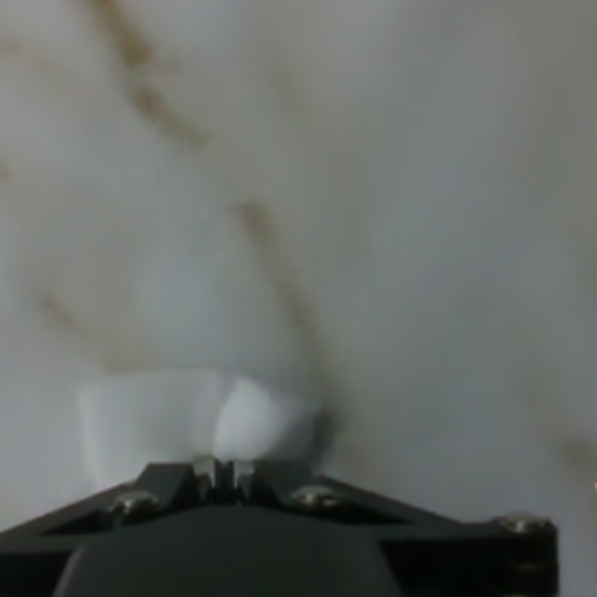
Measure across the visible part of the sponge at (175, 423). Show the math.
Physical size: about 6.9 cm
Opposite edges: (79, 435), (316, 407)
Size in the image = sqrt((316 - 79)^2 + (435 - 407)^2) = 239 px
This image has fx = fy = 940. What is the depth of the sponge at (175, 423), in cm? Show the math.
Distance = focal length * physical size / size in the image = 940 * 6.9 / 239 = 27.1 cm
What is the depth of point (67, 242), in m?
0.273
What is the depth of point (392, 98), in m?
0.267
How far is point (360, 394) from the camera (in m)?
0.267
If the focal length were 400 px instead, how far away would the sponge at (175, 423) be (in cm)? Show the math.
Distance = focal length * physical size / size in the image = 400 * 6.9 / 239 = 11.5 cm
